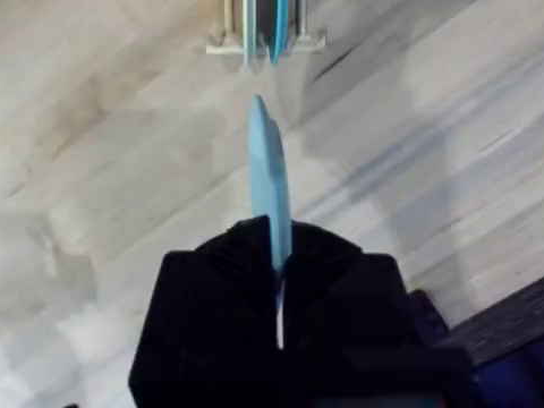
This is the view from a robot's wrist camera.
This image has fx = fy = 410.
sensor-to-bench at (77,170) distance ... 19.4 inches.
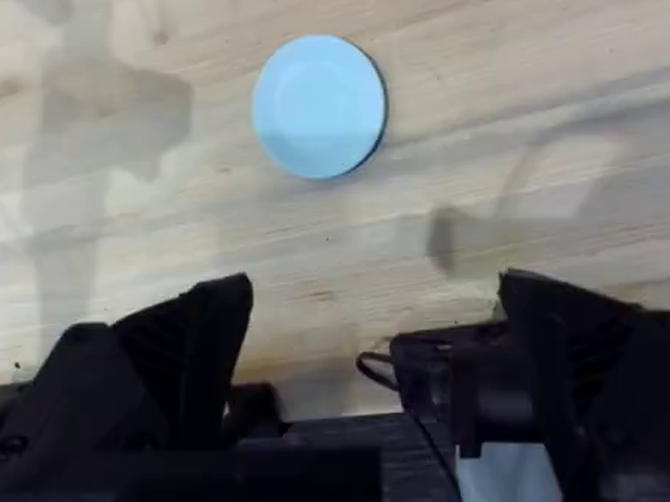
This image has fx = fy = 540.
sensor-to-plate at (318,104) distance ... 17.5 inches.
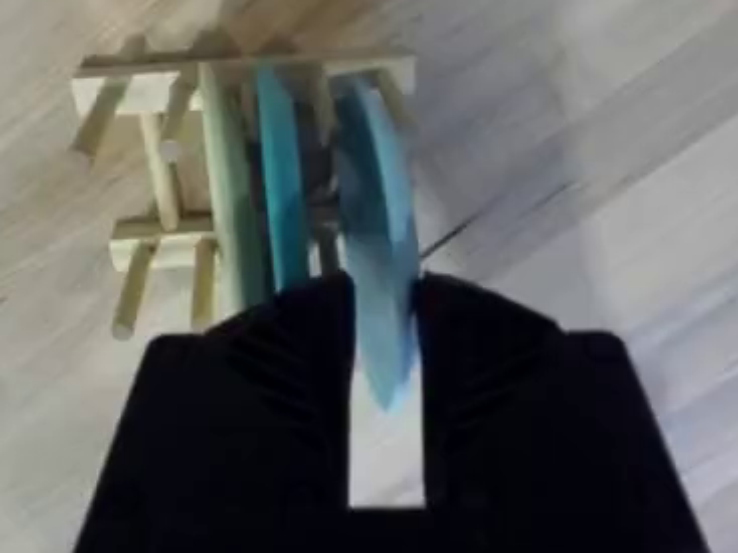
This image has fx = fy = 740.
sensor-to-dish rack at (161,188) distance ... 11.6 inches.
